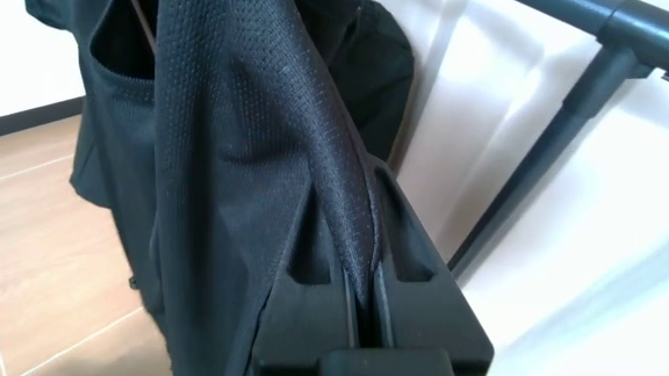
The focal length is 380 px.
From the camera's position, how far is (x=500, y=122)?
530mm

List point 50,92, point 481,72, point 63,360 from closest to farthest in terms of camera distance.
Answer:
point 481,72 → point 63,360 → point 50,92

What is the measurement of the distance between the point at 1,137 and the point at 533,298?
5.989 feet

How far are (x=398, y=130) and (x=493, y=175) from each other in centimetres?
15.6

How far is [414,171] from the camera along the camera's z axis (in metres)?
0.614

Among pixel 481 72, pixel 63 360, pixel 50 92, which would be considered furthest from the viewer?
pixel 50 92

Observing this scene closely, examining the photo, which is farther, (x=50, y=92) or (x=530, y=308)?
(x=50, y=92)

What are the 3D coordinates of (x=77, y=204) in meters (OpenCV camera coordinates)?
(-0.902, 0.059, 1.264)

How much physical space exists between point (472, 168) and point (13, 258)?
1.351 m

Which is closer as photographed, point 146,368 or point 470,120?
point 470,120

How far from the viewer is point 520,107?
50.3 cm

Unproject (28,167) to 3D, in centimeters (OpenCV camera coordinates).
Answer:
(-114.3, -7.6, 133.1)

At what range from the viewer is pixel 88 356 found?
99.5 cm

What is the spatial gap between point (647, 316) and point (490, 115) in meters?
0.315

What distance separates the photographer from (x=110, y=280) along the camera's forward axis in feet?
3.738

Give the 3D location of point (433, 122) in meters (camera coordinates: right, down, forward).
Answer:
(0.142, -0.094, 0.540)

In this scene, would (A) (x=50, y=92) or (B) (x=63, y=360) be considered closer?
(B) (x=63, y=360)

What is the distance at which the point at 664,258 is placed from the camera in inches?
16.80

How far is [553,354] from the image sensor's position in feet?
2.097

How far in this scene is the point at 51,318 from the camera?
1033mm

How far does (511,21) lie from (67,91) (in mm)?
1723

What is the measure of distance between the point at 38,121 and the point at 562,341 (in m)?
1.860

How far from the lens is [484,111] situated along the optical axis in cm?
52.1
